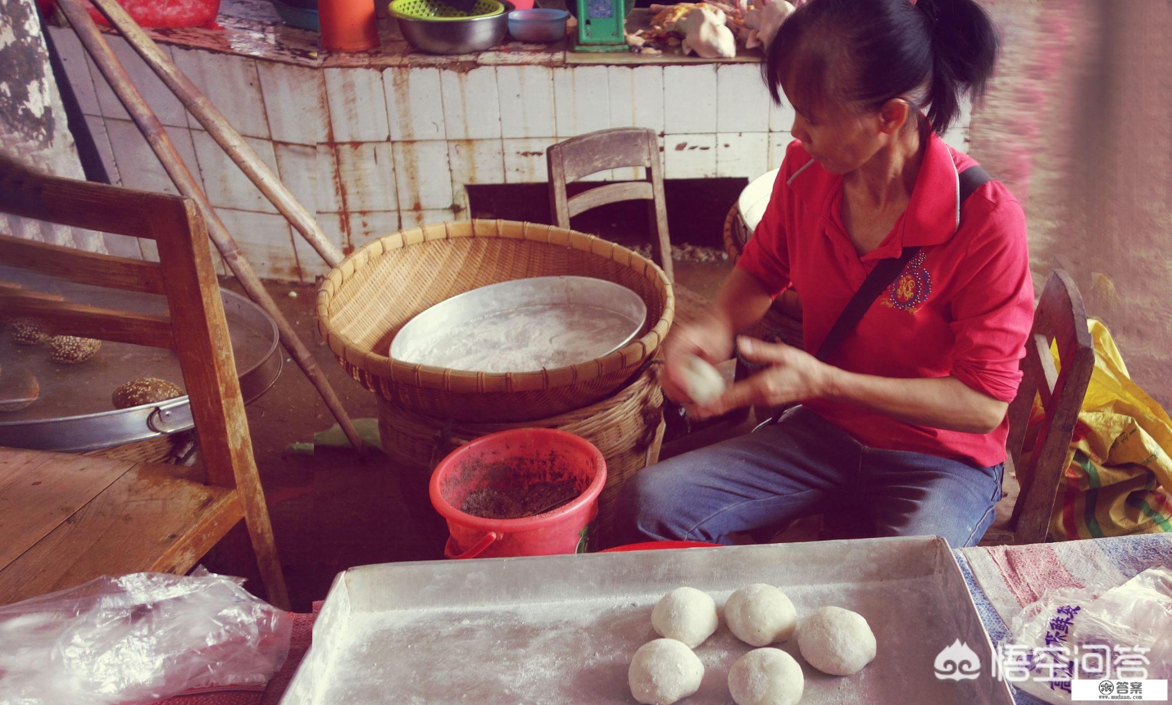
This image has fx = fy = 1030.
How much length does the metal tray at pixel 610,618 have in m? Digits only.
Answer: 0.67
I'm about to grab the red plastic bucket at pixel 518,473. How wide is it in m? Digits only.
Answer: 0.24
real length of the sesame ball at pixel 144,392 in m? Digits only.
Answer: 0.11
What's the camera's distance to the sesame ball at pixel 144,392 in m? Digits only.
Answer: 1.62
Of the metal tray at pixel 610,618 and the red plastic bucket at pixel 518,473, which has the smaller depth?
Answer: metal tray
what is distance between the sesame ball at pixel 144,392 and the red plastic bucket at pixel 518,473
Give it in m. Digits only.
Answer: 0.62
